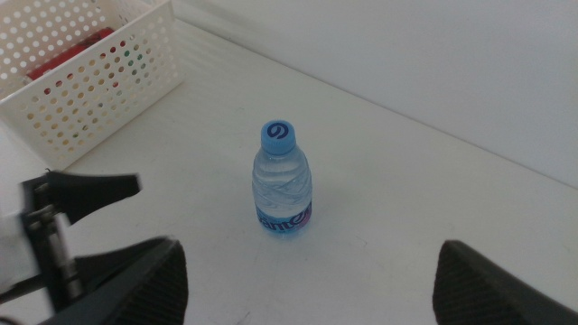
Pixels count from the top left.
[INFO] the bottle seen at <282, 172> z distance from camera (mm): 398
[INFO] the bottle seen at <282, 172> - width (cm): 6
